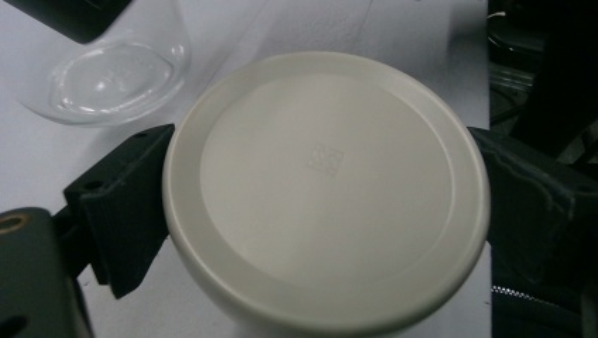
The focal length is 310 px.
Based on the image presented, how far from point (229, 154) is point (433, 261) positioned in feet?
0.17

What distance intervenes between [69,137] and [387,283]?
0.722ft

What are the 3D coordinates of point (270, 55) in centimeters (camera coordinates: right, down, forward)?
(-2.4, -9.2, 24.7)

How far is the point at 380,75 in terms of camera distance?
0.09 meters

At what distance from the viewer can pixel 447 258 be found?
64 millimetres

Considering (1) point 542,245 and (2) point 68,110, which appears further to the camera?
(2) point 68,110

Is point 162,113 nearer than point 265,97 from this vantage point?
No

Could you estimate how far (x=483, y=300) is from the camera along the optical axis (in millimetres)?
153

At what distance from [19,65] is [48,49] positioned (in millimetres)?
23

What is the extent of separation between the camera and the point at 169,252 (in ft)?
0.53

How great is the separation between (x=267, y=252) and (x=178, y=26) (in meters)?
0.26

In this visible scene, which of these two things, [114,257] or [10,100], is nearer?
[114,257]

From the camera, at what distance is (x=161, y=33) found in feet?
0.85

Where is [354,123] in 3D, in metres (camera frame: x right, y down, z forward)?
(0.015, -0.012, 0.081)

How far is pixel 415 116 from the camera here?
0.271ft

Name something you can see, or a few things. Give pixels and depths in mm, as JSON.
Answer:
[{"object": "lid", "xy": [325, 190], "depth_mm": 73}]

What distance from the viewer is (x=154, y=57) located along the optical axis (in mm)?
241

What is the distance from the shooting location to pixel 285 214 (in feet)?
0.23
